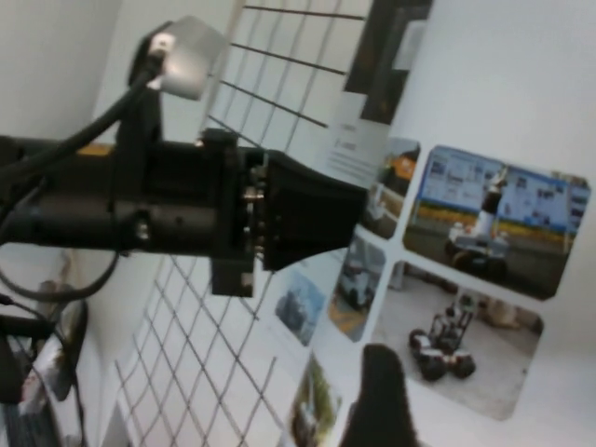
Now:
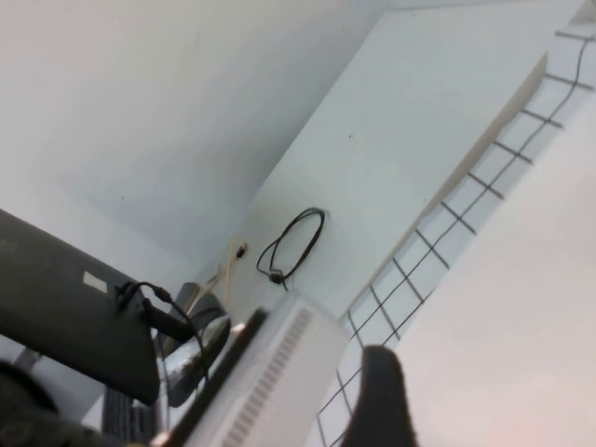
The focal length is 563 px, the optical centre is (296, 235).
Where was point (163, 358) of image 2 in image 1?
[31, 363]
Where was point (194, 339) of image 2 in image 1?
[53, 335]
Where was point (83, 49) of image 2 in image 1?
out of view
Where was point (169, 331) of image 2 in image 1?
[25, 331]
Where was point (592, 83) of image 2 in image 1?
out of view
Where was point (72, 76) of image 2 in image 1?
out of view
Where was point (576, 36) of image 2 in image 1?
out of view
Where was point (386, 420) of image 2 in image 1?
on the gripper
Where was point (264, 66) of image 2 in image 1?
[44, 42]
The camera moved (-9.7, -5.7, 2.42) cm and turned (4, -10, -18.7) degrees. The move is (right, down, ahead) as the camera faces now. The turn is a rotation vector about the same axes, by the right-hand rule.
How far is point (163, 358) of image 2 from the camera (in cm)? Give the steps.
Same point in image 1: (31, 363)
Lens distortion: small
Corrected for the turn = (31, 363) rotated by (-4, 10, 18.7) degrees = (108, 322)
Parallax in x = 108 - 163 = -55 px
Pixels from centre = 108 - 296 = -188 px
Depth = (focal length * move right - pixels from centre * move ahead) / parallax = (563 * (-9.7) - (-188) * 2.42) / (-55) = (-5461.1 - (-454.96)) / (-55) = -5006.14 / (-55) = 91.0 cm
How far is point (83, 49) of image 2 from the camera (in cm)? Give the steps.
Same point in image 1: out of view, so can't triangulate
Depth ~ 116.3 cm
